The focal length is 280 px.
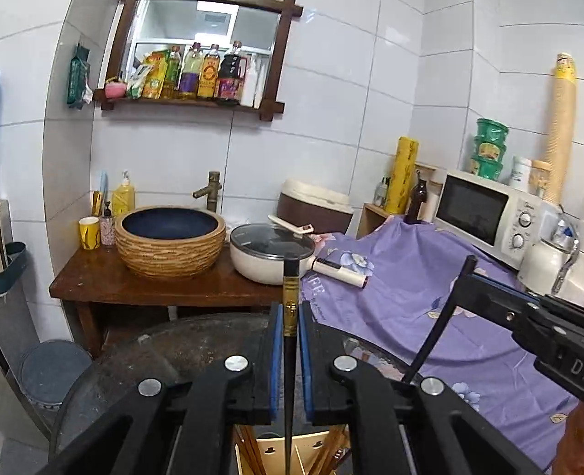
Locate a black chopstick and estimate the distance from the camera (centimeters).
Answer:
(290,367), 12.3 centimeters

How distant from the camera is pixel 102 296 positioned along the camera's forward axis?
0.67m

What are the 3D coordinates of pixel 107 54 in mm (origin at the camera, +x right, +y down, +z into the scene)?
(-740, -731, 765)

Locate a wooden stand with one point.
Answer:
(108, 279)

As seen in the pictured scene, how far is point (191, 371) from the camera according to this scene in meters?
0.51

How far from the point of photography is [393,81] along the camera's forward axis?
119.1cm

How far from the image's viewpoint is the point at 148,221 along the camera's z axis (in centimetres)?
95.4

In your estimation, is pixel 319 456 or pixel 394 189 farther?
pixel 394 189

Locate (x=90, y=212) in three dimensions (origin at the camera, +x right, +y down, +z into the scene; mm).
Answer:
(-848, -107, 961)

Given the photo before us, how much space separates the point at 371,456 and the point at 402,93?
1.52 m

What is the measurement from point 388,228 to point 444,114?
61.4cm

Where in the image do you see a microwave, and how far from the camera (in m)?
(485, 211), 0.823 m

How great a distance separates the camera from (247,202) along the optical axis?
1207mm

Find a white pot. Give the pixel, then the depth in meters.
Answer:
(270, 259), 0.822 meters

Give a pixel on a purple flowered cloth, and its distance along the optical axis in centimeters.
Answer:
[421,293], 88.9 centimeters

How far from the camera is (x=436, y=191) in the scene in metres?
1.06

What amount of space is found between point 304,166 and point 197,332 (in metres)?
0.86

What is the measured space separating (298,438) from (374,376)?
272mm

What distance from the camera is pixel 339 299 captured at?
885 millimetres

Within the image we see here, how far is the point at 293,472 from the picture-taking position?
0.26m

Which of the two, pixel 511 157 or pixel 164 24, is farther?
pixel 511 157

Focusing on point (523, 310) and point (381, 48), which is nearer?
point (523, 310)

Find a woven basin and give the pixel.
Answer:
(170, 241)
